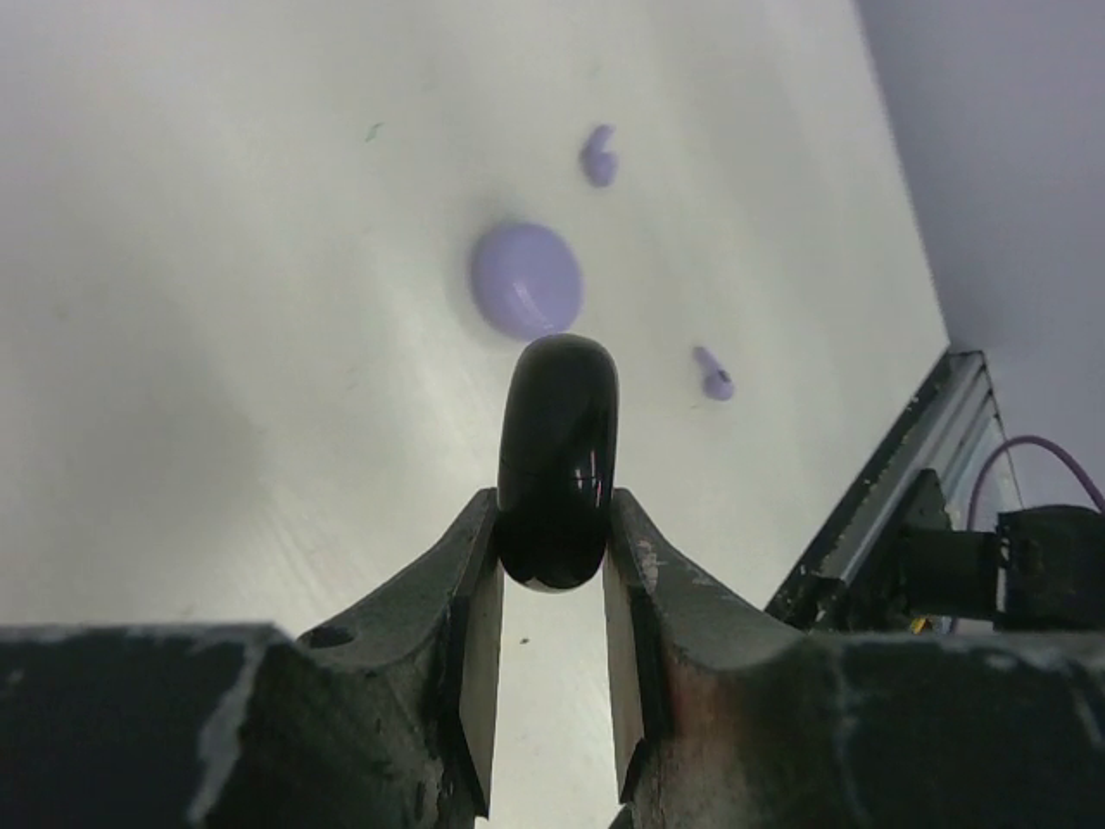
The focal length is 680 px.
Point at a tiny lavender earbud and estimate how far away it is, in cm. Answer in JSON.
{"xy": [719, 387], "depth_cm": 36.8}
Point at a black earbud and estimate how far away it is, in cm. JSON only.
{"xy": [558, 448], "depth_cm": 11.7}
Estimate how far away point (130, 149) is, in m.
0.193
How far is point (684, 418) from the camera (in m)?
0.358
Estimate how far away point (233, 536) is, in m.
0.205
